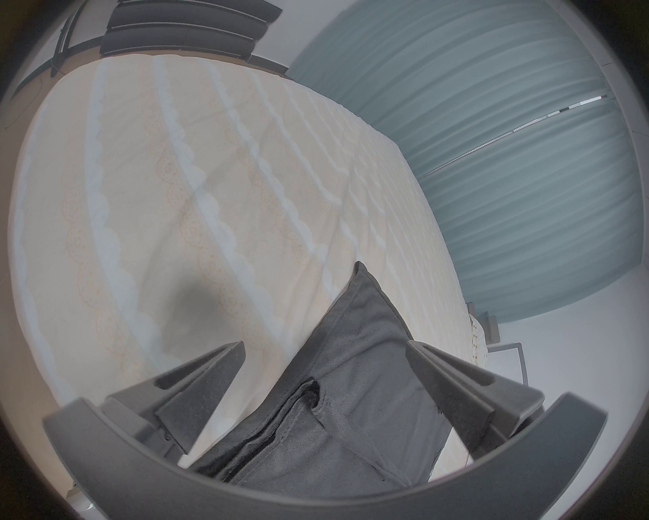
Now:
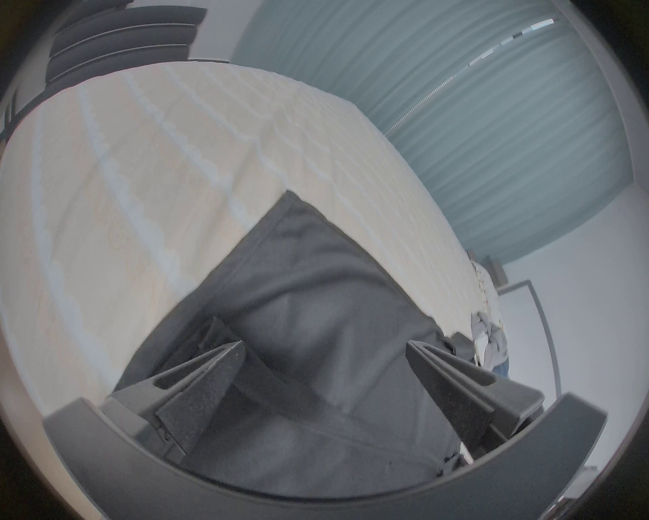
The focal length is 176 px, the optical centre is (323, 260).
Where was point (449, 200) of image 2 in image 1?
[462, 254]
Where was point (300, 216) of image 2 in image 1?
[367, 289]
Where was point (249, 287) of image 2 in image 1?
[333, 352]
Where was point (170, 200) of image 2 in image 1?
[277, 267]
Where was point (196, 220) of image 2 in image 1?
[298, 290]
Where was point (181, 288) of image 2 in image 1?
[288, 352]
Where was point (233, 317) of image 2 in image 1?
[323, 375]
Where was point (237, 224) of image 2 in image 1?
[325, 295]
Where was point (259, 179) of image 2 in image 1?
[339, 248]
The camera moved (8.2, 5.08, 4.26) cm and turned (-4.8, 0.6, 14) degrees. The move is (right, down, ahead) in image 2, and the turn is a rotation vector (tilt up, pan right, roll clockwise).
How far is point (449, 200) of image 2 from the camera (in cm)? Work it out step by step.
Same point in image 1: (462, 254)
Lens distortion: too large to triangulate
Depth by eye: about 121.0 cm
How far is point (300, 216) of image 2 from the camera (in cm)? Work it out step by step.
Same point in image 1: (367, 289)
Lens distortion: small
Without the rotation = (367, 289) rotated by (4.8, -0.6, -14) degrees = (369, 263)
Shift in x = 369 - 300 = 69 px
Pixels from centre = 369 - 323 = 46 px
Depth = (focal length * move right - pixels from centre * move ahead) / shift = (176 * 8.2 - 46 * 4.26) / 69 = (1443.2 - 195.96) / 69 = 1247.24 / 69 = 18.1 cm
